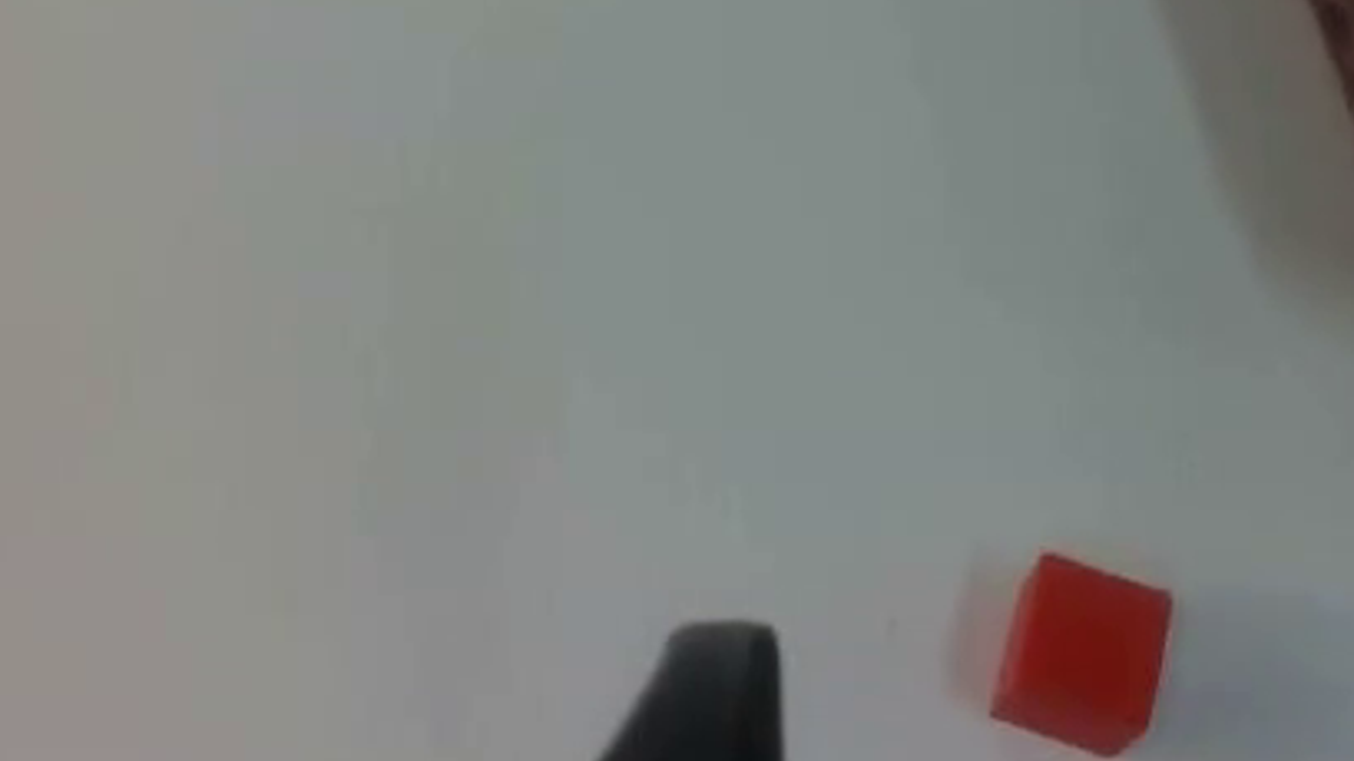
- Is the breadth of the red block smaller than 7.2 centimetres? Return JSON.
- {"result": true}
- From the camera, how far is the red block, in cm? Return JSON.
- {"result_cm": 41}
